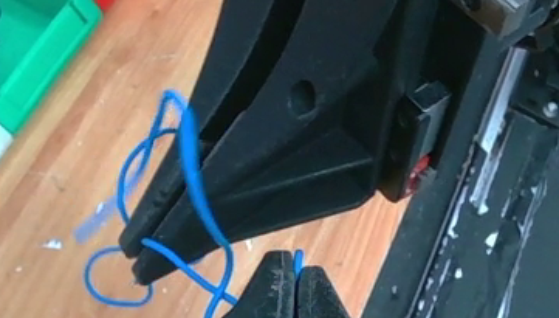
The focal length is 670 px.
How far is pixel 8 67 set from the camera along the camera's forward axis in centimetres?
52.6

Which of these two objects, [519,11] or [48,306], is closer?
[519,11]

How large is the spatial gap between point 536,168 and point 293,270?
0.498 m

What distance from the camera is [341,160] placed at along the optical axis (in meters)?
0.200

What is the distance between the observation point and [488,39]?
0.160 meters

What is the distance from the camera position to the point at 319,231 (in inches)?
20.57

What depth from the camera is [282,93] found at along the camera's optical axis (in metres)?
0.173

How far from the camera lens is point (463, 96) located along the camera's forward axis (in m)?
0.178

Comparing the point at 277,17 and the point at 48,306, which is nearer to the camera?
the point at 277,17

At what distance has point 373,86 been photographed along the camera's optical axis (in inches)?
6.93

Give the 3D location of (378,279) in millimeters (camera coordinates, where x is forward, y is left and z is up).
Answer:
(521, -78, -95)

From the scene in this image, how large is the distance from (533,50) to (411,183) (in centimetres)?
46.5

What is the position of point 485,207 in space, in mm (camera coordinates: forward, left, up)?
(557, -173, -41)

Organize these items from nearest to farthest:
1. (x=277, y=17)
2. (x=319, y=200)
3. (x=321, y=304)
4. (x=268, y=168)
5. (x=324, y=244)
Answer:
(x=321, y=304)
(x=277, y=17)
(x=268, y=168)
(x=319, y=200)
(x=324, y=244)

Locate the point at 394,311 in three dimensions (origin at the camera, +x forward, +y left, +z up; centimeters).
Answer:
(51.3, -8.9, -11.8)

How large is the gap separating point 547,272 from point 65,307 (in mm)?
378

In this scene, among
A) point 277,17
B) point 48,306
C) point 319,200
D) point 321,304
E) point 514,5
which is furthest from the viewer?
point 48,306

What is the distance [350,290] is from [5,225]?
10.17 inches

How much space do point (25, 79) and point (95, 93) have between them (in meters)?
0.063

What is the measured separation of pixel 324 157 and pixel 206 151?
0.035 m

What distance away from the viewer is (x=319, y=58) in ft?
0.531

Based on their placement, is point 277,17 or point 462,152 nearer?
point 277,17

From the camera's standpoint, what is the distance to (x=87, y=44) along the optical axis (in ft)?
1.807
